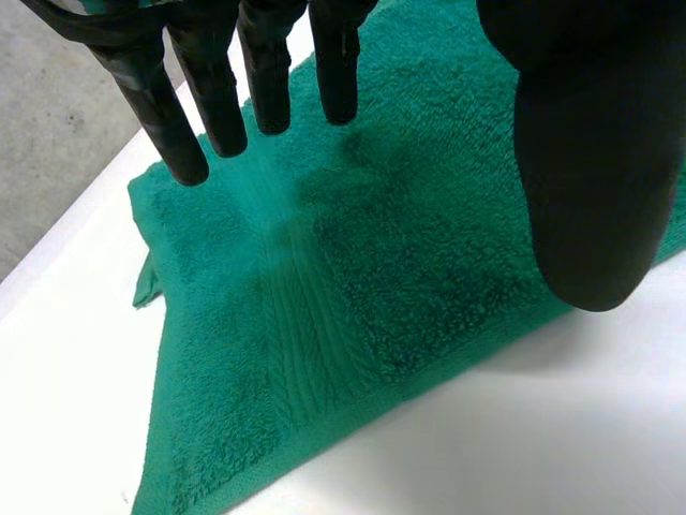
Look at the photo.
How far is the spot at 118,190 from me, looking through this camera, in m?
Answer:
0.495 metres
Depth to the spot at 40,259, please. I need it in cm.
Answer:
50.1 centimetres
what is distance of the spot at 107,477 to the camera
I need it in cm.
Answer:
17.9 centimetres
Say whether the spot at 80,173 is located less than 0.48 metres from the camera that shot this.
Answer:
no
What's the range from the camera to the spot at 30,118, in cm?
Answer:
58.5 centimetres
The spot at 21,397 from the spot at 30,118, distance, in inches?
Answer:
19.0 inches
